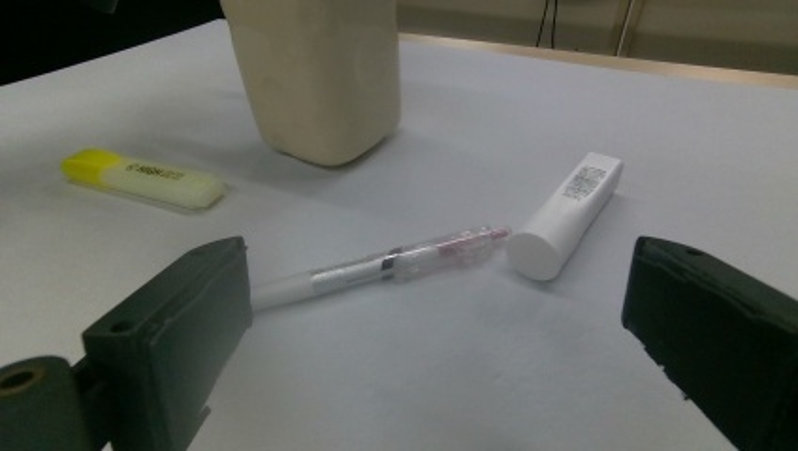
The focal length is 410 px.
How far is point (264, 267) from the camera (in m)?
0.20
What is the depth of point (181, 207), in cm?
24.1
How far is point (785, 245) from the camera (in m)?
0.19
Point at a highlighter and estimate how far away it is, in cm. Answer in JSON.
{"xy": [189, 188], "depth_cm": 23.3}
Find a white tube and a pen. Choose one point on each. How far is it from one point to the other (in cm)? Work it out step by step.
White tube: at (541, 245), depth ≈ 17.0 cm
Pen: at (463, 248), depth ≈ 19.1 cm
Difference in the image plane ≈ 2.9 cm
Depth difference = 19.1 - 17.0 = 2.1 cm
Straight-line distance = √(difference in the image plane² + depth difference²) = √(2.9² + 2.1²) = 3.6 cm
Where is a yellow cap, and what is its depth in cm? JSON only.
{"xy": [89, 162], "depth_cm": 25.8}
